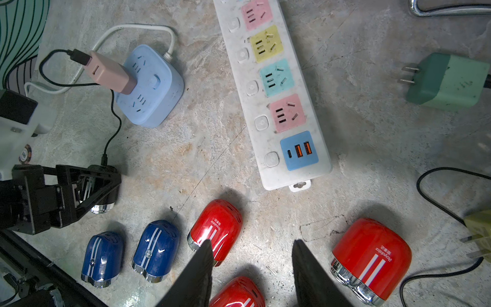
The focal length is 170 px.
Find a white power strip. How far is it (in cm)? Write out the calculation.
Position in the image: (279, 106)
Edges: (240, 99), (304, 82)
Apparent size = √((304 - 240)² + (99 - 82)²) = 66 px
Actual size ≈ 7.6 cm
Distance from the camera = focal length × actual size / apparent size = 170 × 7.6 / 66 = 19.6 cm
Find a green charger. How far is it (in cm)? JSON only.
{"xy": [446, 82], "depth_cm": 16.3}
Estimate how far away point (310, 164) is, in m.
0.186
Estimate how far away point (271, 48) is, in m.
0.205
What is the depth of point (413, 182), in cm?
18.6
